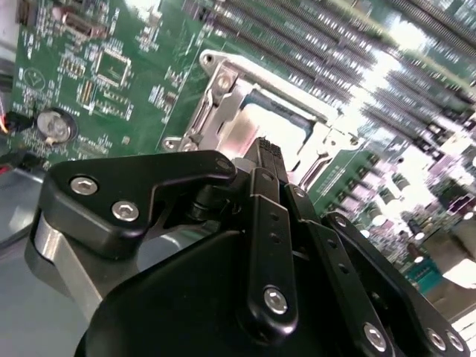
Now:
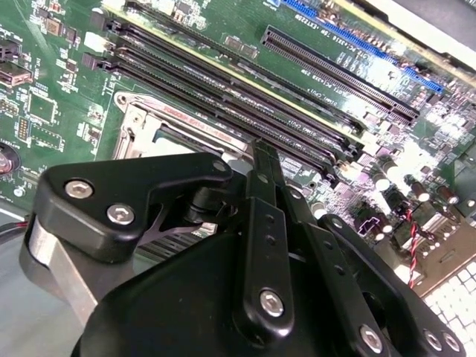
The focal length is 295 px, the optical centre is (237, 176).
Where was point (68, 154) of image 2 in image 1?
[134, 122]
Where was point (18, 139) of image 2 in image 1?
[80, 104]
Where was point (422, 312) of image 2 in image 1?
on the gripper
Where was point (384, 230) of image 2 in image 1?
[474, 209]
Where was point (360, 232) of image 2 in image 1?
[450, 210]
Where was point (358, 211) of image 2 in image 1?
[444, 189]
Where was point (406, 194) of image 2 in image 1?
out of view
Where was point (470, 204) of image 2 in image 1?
out of view
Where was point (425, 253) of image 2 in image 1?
out of view
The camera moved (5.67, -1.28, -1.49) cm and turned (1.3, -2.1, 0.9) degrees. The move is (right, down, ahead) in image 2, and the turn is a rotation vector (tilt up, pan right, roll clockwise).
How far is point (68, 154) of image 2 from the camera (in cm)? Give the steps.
In image 1: (134, 122)
Lens distortion: small
With the camera's turn undone = (134, 122) rotated by (-1.3, 2.1, -0.9) degrees = (146, 131)
Disparity in x = 146 - 68 = 78 px
Pixels from centre = 146 - 237 = -91 px
Depth = (focal length * move right - pixels from centre * move ahead) / disparity = (295 * 5.67 - (-91) * (-1.49)) / 78 = (1672.65 - 135.59) / 78 = 1537.06 / 78 = 19.7 cm
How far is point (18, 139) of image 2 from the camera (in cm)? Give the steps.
In image 1: (80, 104)
Lens distortion: small
With the camera's turn undone = (80, 104) rotated by (-1.3, 2.1, -0.9) degrees = (93, 115)
Disparity in x = 93 - 18 = 75 px
Pixels from centre = 93 - 237 = -144 px
Depth = (focal length * move right - pixels from centre * move ahead) / disparity = (295 * 5.67 - (-144) * (-1.49)) / 75 = (1672.65 - 214.56) / 75 = 1458.09 / 75 = 19.4 cm
